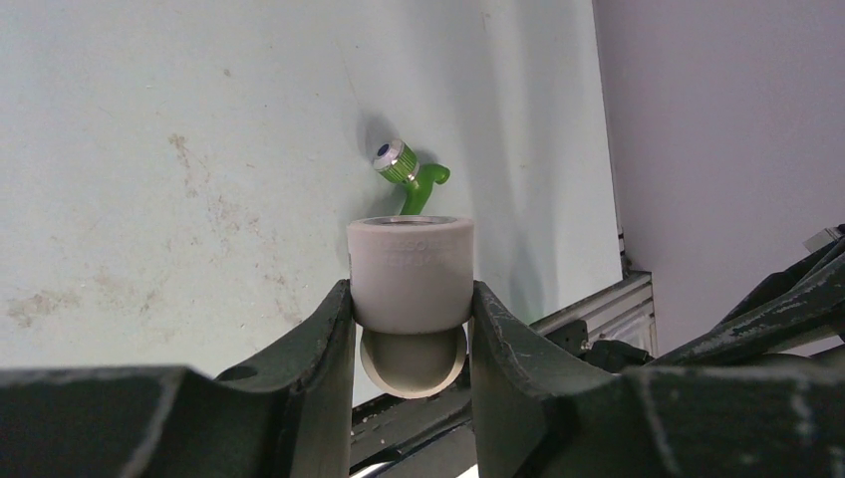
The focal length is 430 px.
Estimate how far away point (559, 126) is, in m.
0.608
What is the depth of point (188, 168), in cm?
33.6
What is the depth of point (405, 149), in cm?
41.1
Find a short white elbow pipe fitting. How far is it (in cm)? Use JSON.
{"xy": [409, 249], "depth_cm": 11.2}
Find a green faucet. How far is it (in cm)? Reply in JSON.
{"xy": [397, 164], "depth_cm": 40.8}
